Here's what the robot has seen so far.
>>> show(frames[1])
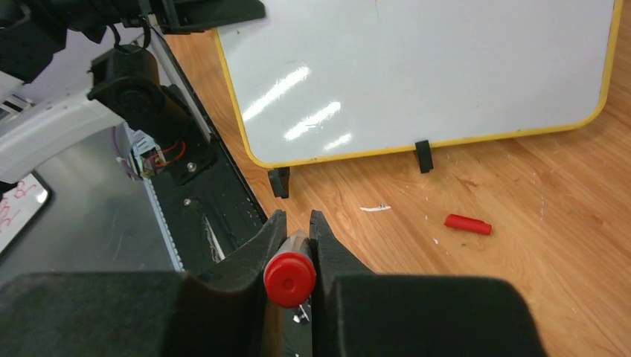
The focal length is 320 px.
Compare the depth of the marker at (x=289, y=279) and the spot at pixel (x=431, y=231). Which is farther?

spot at pixel (x=431, y=231)

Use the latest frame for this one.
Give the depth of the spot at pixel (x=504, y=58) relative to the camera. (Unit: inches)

11.3

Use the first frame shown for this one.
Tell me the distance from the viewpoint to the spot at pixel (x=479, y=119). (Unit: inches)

12.1

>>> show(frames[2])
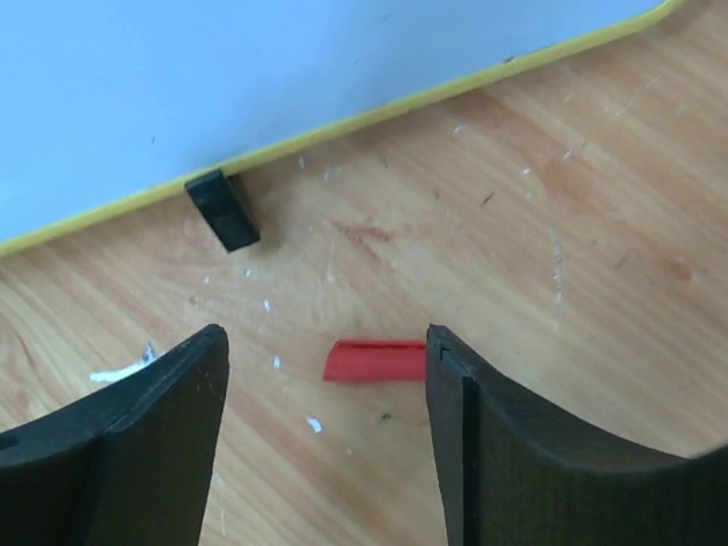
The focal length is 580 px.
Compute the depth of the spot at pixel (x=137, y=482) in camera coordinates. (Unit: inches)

3.4

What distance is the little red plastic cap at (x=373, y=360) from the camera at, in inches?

7.9

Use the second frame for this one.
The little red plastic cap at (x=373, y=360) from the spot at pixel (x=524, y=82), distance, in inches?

4.6

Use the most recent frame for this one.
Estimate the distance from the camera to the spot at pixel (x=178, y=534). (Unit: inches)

4.2

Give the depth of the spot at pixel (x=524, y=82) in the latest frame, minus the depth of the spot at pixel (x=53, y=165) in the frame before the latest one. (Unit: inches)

-14.5

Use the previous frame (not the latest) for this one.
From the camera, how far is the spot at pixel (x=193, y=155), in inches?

18.4

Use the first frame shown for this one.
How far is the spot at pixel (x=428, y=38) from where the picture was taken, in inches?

11.5

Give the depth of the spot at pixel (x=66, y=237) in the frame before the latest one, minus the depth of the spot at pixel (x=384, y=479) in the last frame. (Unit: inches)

11.4

